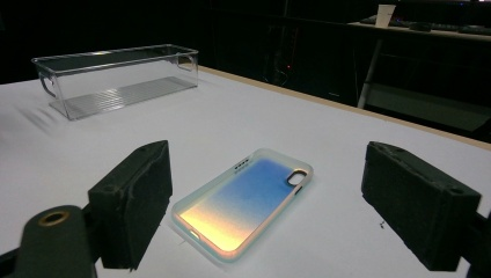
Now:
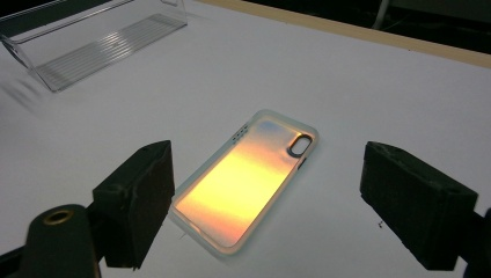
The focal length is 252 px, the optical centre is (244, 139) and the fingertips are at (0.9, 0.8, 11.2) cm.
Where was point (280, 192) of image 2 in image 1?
[280, 211]
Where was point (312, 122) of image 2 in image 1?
[307, 161]
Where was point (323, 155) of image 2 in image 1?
[317, 188]
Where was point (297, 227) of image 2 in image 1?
[295, 241]
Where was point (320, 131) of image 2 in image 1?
[314, 168]
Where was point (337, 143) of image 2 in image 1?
[329, 179]
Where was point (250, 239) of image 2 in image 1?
[251, 247]
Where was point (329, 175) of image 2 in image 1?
[323, 203]
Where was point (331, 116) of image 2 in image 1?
[323, 159]
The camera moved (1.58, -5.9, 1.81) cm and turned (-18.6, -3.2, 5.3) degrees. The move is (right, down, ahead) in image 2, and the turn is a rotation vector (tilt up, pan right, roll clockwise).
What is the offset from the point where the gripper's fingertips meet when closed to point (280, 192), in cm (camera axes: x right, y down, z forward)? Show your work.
Match in image 1: (280, 211)
Lens distortion: small
With the camera's turn undone = (280, 211) rotated by (18.6, 3.2, -5.3) degrees = (296, 124)
Disparity in y = 124 - 192 = -68 px
Pixels from centre = 124 - 139 = -15 px
Depth = (focal length · move down - pixels from centre · move ahead) / disparity = (252 · (-5.9) - (-15) · 1.81) / (-68) = (-1486.8 - (-27.15)) / (-68) = -1459.65 / (-68) = 21.5 cm
Right of the camera = (x - centre x) · depth / focal length = (280 - 244) · 21.5 / 252 = 3.1 cm
Down from the camera = (y - centre y) · depth / focal length = (192 - 139) · 21.5 / 252 = 4.5 cm
Offset = (right, down, depth) - fingertips = (3.1, 4.5, 21.5) - (0.9, 0.8, 11.2) = (2.2, 3.7, 10.3) cm
Between the fingers? no
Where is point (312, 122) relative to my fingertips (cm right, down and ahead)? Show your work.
Match in image 1: (307, 161)
Lens distortion: small
With the camera's turn undone = (307, 161) rotated by (18.6, 3.2, -5.3) degrees = (322, 71)
Disparity in y = 71 - 122 = -51 px
Pixels from centre = 71 - 139 = -68 px
Depth = (focal length · move down - pixels from centre · move ahead) / disparity = (252 · (-5.9) - (-68) · 1.81) / (-51) = (-1486.8 - (-123.08)) / (-51) = -1363.72 / (-51) = 26.7 cm
Right of the camera = (x - centre x) · depth / focal length = (312 - 244) · 26.7 / 252 = 7.2 cm
Down from the camera = (y - centre y) · depth / focal length = (122 - 139) · 26.7 / 252 = -1.8 cm
Offset = (right, down, depth) - fingertips = (7.2, -1.8, 26.7) - (0.9, 0.8, 11.2) = (6.3, -2.6, 15.5) cm
Between the fingers? no
